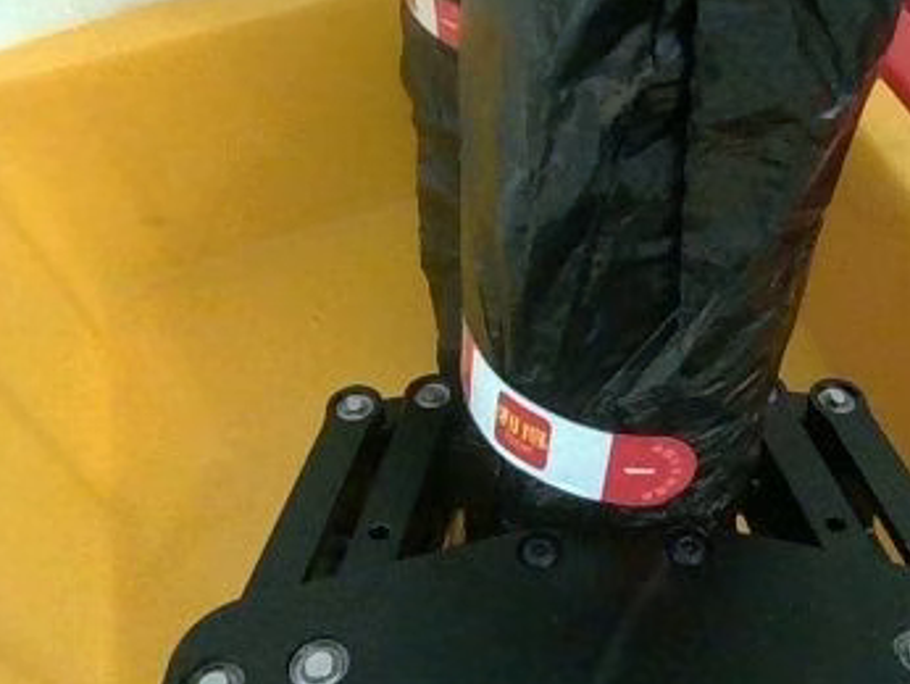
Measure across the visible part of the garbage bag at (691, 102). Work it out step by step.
Physical span ≈ 3.8 cm
Edge pixels: (461, 85), (854, 115)
Apparent span = √((854 − 461)² + (115 − 85)²) = 394 px
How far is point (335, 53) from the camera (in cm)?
23.6
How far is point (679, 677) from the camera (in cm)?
9.7
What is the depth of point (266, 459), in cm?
22.8
